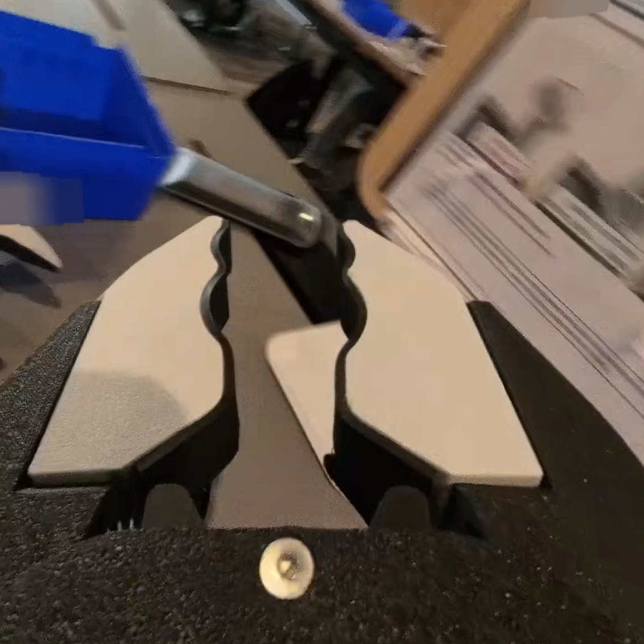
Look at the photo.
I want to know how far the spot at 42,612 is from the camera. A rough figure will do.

about 5 cm

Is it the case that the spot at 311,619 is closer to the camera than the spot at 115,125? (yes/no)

yes

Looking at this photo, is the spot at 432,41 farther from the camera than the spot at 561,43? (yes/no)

yes

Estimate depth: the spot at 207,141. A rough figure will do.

about 64 cm

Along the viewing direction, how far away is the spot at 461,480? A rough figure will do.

about 7 cm

